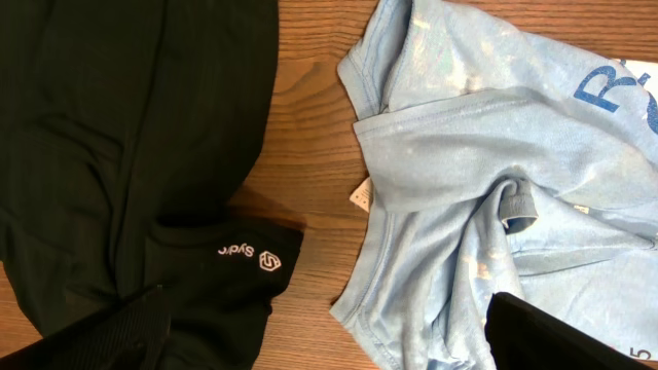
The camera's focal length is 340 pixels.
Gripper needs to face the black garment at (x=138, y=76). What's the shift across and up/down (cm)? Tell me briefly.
It needs 15.0cm left and 3.5cm up.
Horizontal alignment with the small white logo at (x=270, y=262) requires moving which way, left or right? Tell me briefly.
Hmm, left.
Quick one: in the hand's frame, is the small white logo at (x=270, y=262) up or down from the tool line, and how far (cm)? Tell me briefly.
The gripper should go 10.8cm down.
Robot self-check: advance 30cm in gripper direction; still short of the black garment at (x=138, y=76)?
no
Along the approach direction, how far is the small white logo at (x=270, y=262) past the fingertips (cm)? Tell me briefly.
Estimated 15.2cm.
